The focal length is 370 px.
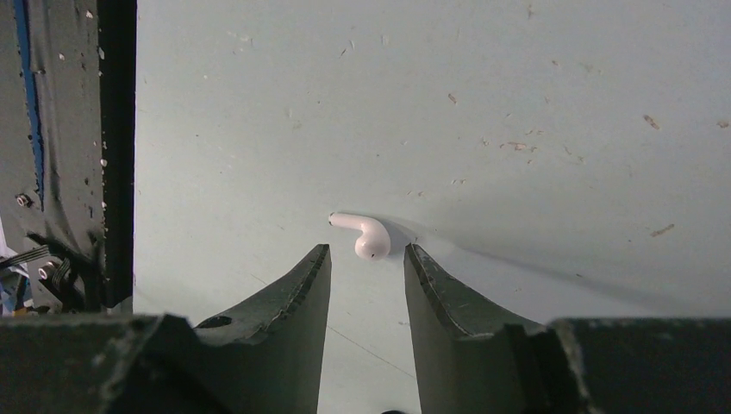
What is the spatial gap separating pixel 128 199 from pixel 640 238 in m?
0.28

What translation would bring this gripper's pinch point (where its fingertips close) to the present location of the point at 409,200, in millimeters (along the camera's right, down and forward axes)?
(18, -20, 8)

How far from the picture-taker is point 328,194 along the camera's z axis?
0.17 m

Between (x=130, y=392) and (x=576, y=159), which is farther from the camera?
(x=576, y=159)

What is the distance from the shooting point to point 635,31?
0.11 metres

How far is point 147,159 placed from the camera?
0.704ft

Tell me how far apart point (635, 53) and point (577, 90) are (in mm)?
18

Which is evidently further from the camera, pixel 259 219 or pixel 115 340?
pixel 259 219

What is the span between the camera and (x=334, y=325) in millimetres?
202

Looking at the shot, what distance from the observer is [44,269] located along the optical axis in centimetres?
30.0

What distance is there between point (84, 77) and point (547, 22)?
0.24 metres

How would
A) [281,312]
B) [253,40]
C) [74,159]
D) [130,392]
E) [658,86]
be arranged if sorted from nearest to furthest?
1. [130,392]
2. [281,312]
3. [658,86]
4. [253,40]
5. [74,159]

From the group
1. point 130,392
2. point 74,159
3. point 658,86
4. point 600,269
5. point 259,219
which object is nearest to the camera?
point 130,392

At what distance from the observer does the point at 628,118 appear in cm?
11.6

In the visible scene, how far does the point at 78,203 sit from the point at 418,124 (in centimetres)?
24.9

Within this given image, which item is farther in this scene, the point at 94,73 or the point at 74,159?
the point at 74,159

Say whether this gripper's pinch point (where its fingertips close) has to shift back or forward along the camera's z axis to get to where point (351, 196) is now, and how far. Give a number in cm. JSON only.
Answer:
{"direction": "forward", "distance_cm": 1.8}

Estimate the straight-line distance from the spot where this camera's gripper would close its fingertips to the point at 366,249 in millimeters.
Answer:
19

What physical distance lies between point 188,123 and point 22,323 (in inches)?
6.97

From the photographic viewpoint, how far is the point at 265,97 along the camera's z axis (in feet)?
0.55

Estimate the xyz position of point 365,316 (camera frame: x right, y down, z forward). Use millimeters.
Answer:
(-1, 55, 190)

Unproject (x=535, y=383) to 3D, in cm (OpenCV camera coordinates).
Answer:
(1.8, 1.9, 4.0)

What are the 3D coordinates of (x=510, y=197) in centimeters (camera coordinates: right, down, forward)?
(5.4, -0.4, 14.0)

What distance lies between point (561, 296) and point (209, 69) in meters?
0.18

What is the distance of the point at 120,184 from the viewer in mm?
237

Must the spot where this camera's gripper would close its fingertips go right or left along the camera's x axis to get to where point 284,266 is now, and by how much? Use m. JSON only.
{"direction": "left", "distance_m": 0.045}

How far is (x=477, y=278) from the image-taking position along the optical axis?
0.16 m
